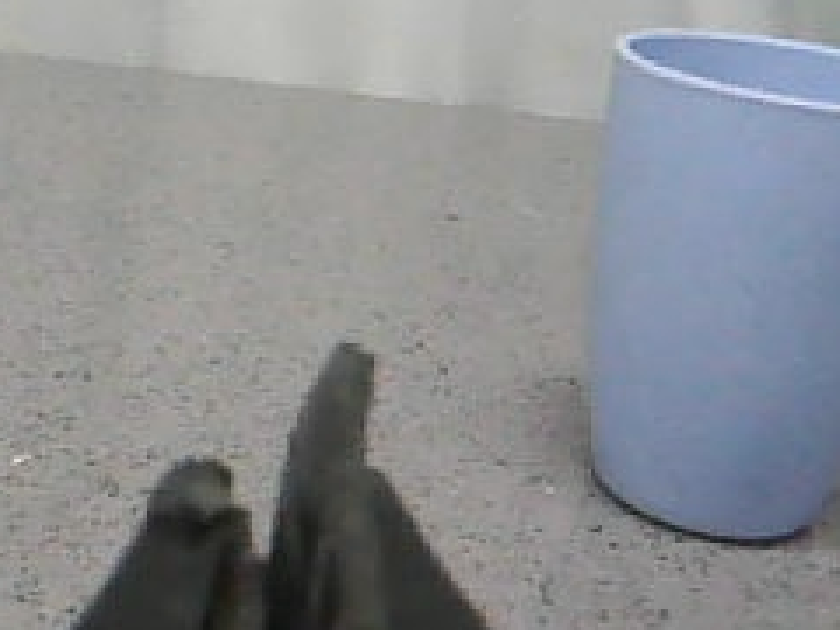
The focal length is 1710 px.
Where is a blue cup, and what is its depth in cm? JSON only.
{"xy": [775, 169], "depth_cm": 35.9}
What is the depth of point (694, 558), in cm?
38.7
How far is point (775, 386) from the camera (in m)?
0.378
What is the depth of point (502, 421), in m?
0.449
